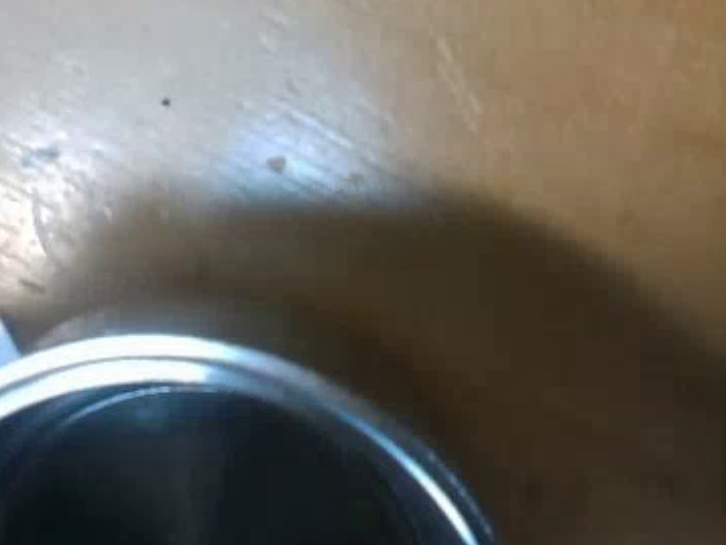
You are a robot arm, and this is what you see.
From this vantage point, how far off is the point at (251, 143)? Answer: It's 12.4 centimeters away.
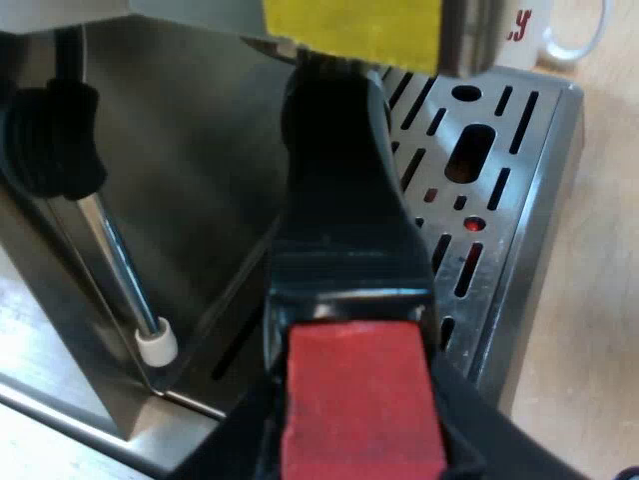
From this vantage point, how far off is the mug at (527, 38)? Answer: It's 47.2 centimeters away.
